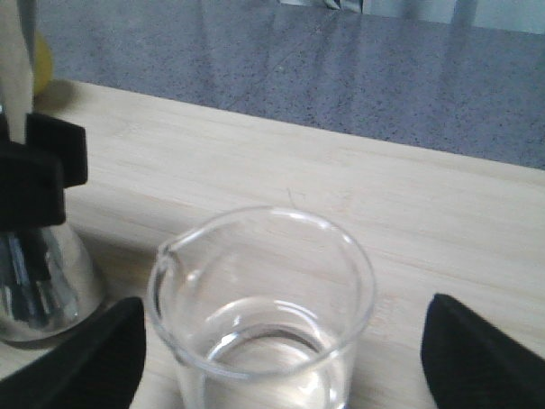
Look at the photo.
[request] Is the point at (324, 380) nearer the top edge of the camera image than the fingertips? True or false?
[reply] False.
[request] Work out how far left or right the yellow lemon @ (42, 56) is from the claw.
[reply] 151 millimeters to the left, more or less.
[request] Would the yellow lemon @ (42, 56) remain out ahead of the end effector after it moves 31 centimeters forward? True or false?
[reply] False
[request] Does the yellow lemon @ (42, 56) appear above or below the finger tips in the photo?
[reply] The yellow lemon @ (42, 56) appears above the finger tips in the photo.
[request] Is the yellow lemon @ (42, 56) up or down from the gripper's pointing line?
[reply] Move up.
